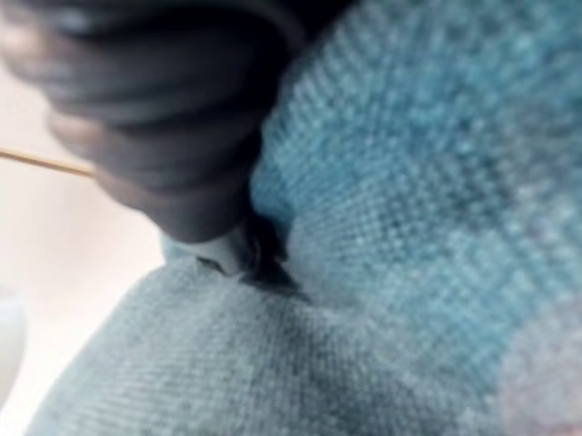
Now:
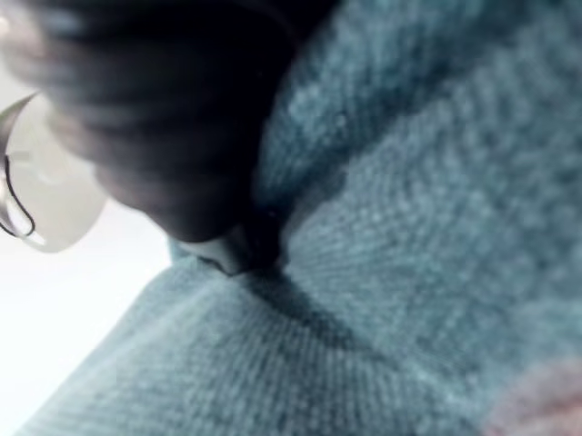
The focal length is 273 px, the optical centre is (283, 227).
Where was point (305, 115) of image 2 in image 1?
moved
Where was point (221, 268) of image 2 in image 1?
on the gripper
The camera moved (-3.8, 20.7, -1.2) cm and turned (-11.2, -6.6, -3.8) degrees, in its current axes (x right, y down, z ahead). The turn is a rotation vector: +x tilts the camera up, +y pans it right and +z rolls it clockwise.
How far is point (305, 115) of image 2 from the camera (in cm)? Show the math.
In image 1: it moved, so can't triangulate
Estimated depth: about 6.6 cm
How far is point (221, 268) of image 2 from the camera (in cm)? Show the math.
In image 1: it moves with the camera, so can't triangulate
Estimated depth: about 9.5 cm
